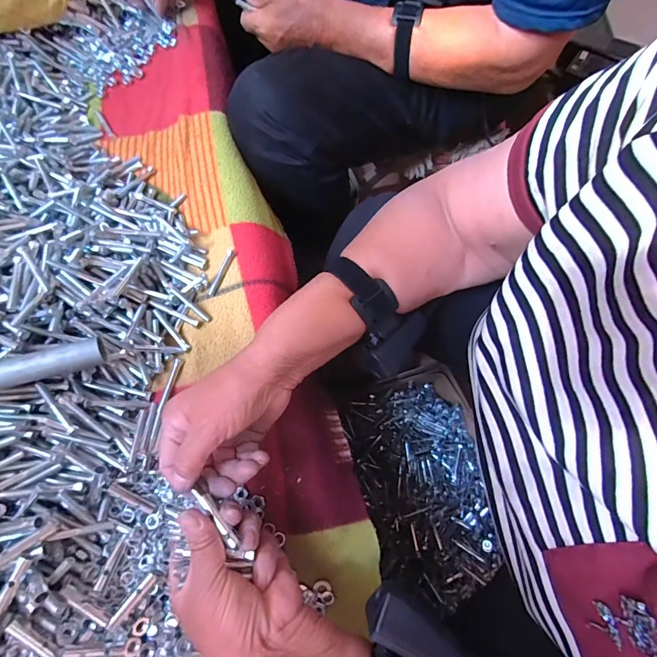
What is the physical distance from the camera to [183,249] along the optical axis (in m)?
0.43

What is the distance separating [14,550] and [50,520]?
3.2 centimetres

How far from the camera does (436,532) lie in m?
0.62

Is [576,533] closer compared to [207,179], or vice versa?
[576,533]

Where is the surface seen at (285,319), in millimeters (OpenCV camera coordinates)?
(-35, -7, 300)

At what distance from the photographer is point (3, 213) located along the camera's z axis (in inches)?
16.08

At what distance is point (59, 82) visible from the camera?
53.4 cm

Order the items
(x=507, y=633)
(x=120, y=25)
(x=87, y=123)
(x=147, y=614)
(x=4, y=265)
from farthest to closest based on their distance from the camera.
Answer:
(x=120, y=25) > (x=87, y=123) > (x=507, y=633) > (x=4, y=265) > (x=147, y=614)

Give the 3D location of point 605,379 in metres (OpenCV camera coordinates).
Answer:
(0.179, 0.033, 0.242)

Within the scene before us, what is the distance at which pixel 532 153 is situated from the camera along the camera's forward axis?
0.830 feet

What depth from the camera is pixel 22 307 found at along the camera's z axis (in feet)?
1.13

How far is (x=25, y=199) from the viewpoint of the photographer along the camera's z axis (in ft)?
1.39

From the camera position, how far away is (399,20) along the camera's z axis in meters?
0.47

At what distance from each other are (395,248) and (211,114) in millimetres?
360

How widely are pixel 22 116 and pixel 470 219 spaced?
0.57 m

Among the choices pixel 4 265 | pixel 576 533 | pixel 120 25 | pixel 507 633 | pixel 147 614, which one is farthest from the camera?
pixel 120 25

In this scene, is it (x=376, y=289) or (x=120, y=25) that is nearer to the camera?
(x=376, y=289)

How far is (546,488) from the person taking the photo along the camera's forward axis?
28.4 centimetres

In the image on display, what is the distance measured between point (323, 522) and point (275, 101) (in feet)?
1.55

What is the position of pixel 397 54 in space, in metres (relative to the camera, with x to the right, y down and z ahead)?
(0.093, -0.368, 0.501)

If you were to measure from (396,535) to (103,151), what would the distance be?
724mm

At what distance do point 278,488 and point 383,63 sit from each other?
54.3cm

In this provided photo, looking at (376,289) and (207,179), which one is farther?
(207,179)
